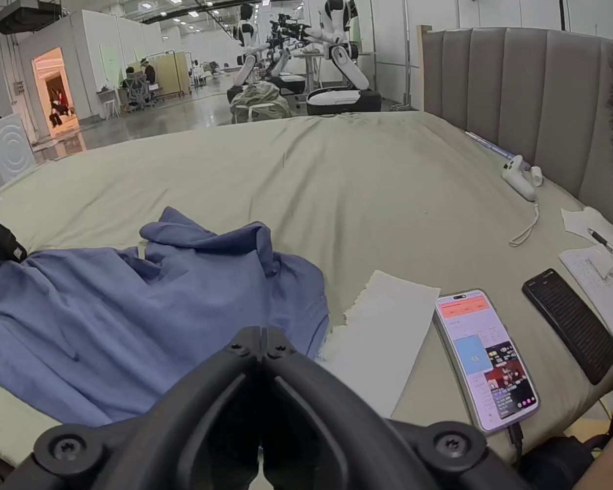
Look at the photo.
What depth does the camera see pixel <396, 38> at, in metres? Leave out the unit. 2.81
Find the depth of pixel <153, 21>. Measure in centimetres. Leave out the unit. 523
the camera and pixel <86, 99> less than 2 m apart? no
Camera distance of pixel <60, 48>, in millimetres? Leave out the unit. 3814
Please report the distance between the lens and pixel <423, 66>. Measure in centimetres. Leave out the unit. 96
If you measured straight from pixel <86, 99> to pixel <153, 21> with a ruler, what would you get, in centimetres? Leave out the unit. 300
